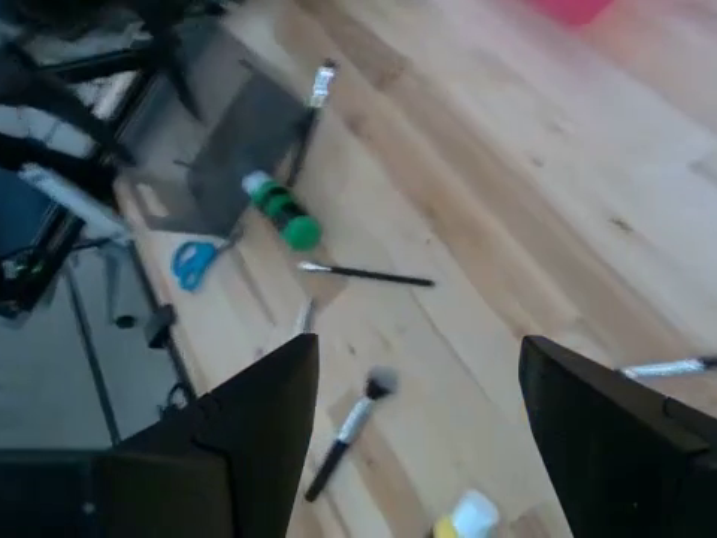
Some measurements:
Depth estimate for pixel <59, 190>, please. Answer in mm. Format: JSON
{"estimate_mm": 656}
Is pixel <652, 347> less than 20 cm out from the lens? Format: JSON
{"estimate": false}
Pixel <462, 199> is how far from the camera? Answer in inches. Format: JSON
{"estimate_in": 15.2}
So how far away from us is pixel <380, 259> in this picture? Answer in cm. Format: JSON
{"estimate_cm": 42.4}
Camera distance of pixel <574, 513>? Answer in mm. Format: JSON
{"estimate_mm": 82}
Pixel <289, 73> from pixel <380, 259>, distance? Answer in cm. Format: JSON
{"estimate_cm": 24.5}
